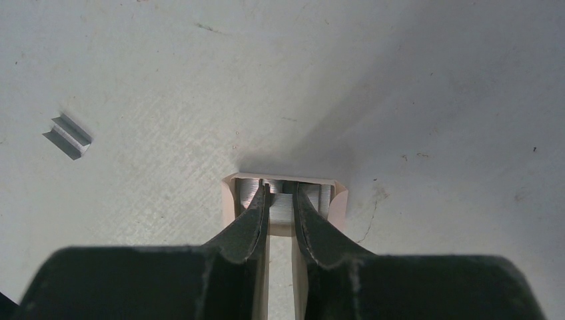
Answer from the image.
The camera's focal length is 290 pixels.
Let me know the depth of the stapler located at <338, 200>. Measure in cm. 15.1
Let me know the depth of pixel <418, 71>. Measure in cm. 13.3
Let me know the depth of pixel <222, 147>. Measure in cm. 15.7
